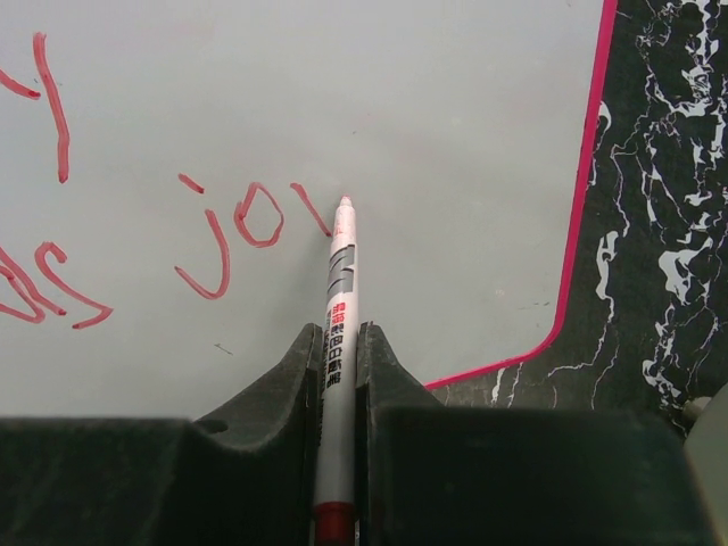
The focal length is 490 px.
<question>how far is the spot at (x=507, y=487) from the spot at (x=31, y=364) in real life
[A] 38 cm
[B] 24 cm</question>
<answer>[B] 24 cm</answer>
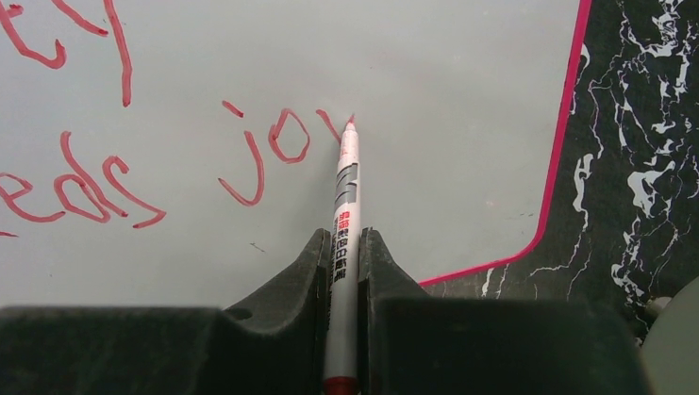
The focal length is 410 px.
<question>how far is the spot at (x=455, y=40) from the spot at (x=171, y=287) in real life
[A] 20 cm
[B] 10 cm</question>
<answer>[A] 20 cm</answer>
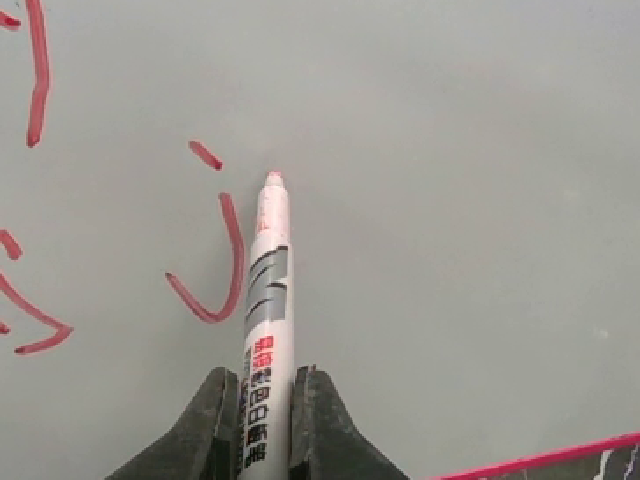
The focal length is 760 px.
<question>how far is the spot at (x=43, y=95) from the spot at (x=51, y=266) in real life
[A] 3 cm
[B] 17 cm
[C] 9 cm
[D] 5 cm</question>
<answer>[D] 5 cm</answer>
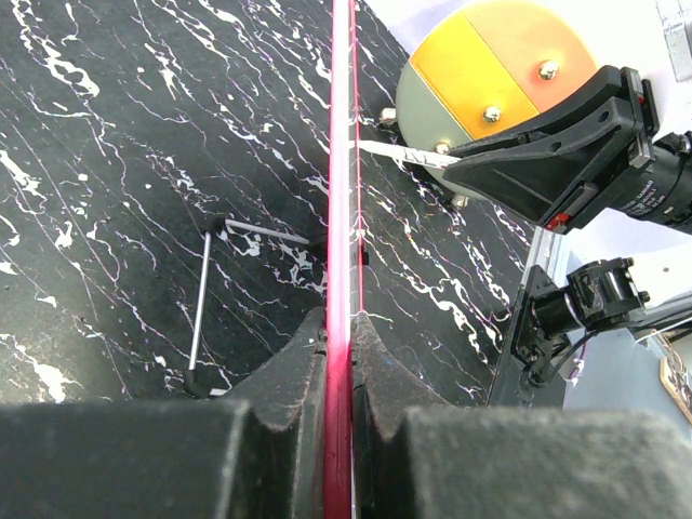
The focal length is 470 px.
<question>how far is the spot at (x=447, y=226) from the spot at (x=135, y=185) in real life
[A] 41 cm
[B] 63 cm</question>
<answer>[A] 41 cm</answer>
